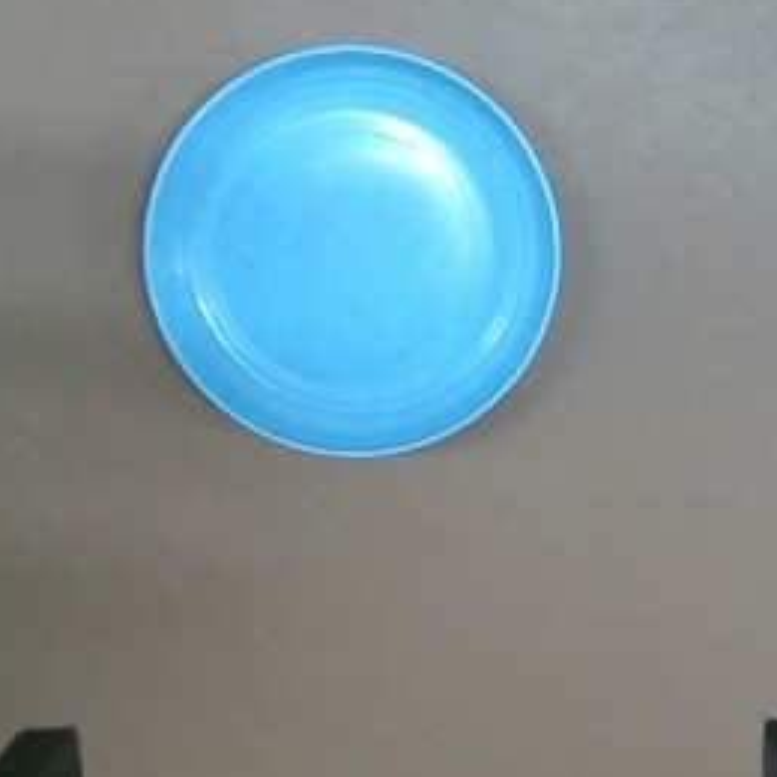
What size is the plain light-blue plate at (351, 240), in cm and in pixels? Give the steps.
Actual span ≈ 19.9 cm
Edge pixels: (144, 251), (560, 251)
Span in pixels = 560 − 144 = 416 px
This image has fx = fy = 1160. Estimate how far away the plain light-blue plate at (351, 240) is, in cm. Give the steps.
Distance = focal length × actual span / span in pixels = 1160 × 19.9 / 416 = 55.5 cm
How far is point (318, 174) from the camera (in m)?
0.561
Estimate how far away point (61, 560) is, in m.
0.599
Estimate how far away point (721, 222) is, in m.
0.583
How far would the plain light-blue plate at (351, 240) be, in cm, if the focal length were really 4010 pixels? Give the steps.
Distance = focal length × actual span / span in pixels = 4010 × 19.9 / 416 = 191.8 cm
